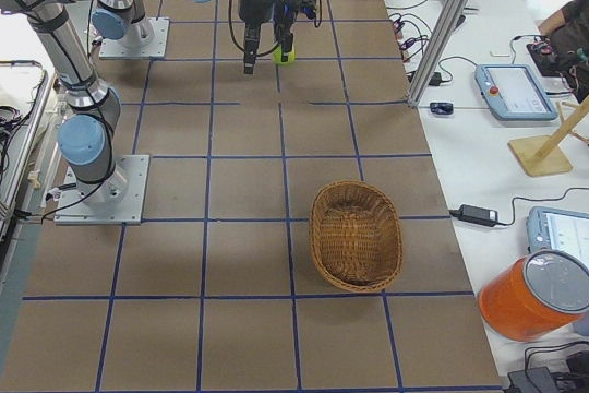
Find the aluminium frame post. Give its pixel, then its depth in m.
(453, 7), 1.104 m
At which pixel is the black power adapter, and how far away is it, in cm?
(466, 213), 125.9 cm
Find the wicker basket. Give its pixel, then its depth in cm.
(356, 233), 113.6 cm
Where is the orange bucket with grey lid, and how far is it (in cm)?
(538, 293), 92.3 cm
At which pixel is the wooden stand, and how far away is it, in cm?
(539, 155), 137.1 cm
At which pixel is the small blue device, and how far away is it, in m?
(436, 107), 1.492 m
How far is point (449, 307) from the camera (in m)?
1.045
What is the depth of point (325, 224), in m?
1.153
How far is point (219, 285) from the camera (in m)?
1.082
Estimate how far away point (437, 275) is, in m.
1.086
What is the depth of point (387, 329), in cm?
101.8
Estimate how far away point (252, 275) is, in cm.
109.7
